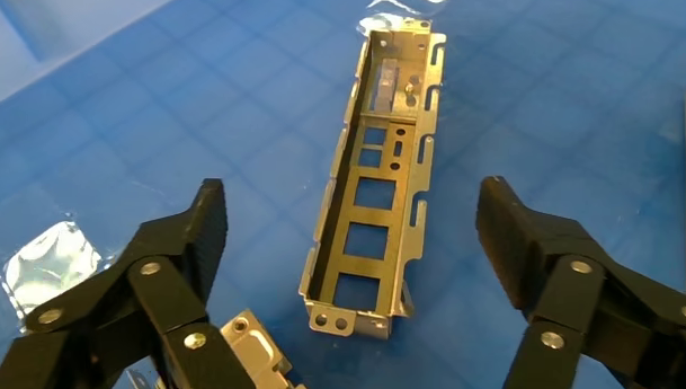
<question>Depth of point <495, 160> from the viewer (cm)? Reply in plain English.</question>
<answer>About 20.5 cm from the camera.</answer>
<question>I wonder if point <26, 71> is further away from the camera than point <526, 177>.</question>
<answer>Yep.</answer>
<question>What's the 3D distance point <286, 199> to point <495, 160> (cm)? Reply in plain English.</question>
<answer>Just about 8.8 cm.</answer>
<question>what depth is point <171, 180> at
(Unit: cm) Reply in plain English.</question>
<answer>About 21.4 cm.</answer>
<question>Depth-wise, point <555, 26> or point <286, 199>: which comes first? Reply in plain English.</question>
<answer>Point <286, 199> is closer.</answer>
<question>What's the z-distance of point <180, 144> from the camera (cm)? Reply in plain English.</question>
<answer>Point <180, 144> sits about 22.5 cm away.</answer>
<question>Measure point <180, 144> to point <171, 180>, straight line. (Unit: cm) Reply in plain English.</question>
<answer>Estimated: 2.0 cm.</answer>
